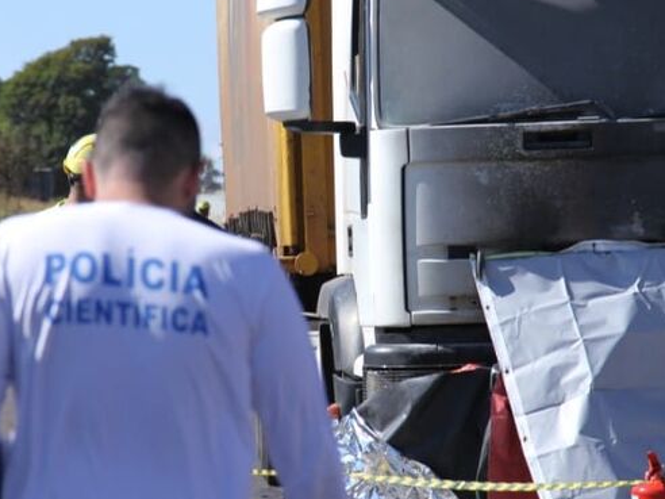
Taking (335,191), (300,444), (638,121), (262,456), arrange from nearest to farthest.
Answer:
(300,444) → (638,121) → (335,191) → (262,456)

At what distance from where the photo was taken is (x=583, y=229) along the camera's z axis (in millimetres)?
14981

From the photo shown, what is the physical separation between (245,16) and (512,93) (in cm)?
838

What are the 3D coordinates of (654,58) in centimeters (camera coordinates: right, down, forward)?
(134, -79, 1499)

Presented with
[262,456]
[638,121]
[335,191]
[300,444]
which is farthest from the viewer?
[262,456]

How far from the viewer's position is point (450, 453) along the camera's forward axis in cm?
1549

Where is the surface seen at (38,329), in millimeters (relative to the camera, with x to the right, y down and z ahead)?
(-526, 143, 6422)

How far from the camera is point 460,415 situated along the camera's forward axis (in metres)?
15.4

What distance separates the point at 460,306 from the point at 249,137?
337 inches

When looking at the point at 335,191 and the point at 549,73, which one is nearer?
the point at 549,73

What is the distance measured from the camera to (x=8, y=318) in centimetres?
649

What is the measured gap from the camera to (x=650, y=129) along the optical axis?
1469 centimetres

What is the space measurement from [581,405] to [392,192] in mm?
1190

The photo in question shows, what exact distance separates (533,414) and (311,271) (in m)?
4.20

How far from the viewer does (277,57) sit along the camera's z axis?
15.7 metres

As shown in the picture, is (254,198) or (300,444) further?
(254,198)

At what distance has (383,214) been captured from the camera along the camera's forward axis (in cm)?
1500

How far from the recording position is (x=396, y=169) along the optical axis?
48.8ft

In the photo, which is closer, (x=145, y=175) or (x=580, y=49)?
(x=145, y=175)

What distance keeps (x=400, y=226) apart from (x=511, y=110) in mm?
667

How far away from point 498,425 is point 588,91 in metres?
1.46

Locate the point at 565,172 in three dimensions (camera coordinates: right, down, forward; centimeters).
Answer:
(96, -32, 1480)

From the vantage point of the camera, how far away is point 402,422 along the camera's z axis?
15.3 meters
